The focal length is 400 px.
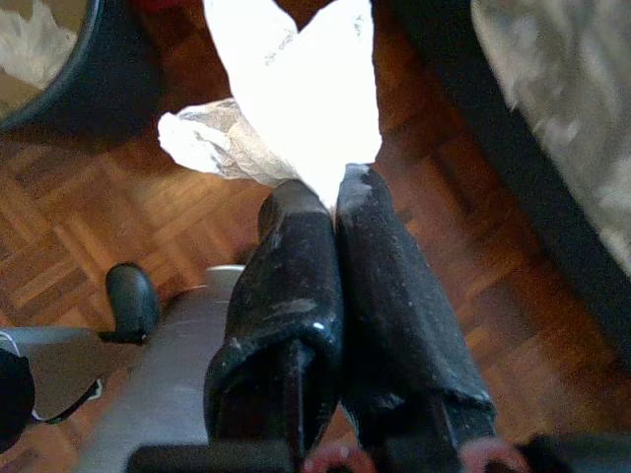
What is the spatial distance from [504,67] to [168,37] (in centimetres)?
50.1

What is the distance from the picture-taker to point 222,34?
3.04 inches

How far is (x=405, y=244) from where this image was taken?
0.063 metres

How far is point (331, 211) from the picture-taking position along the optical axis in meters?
0.071

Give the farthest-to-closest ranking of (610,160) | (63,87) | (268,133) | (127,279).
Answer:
(127,279), (610,160), (63,87), (268,133)

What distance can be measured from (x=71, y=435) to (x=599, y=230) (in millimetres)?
911

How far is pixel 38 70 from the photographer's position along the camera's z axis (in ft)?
1.664

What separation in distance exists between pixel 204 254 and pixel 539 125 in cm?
53.9

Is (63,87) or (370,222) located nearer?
(370,222)

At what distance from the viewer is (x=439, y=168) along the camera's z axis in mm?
697

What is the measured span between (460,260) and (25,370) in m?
0.650

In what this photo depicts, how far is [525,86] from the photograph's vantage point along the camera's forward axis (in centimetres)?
48.9

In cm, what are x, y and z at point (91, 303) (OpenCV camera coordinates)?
(-38.3, 12.4, 67.3)

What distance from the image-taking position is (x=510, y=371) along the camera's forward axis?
759 millimetres

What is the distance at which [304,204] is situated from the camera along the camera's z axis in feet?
0.224

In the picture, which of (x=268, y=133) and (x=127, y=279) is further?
(x=127, y=279)

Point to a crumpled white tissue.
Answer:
(285, 98)

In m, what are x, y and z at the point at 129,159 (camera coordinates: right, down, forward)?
(-0.310, -0.120, 0.659)
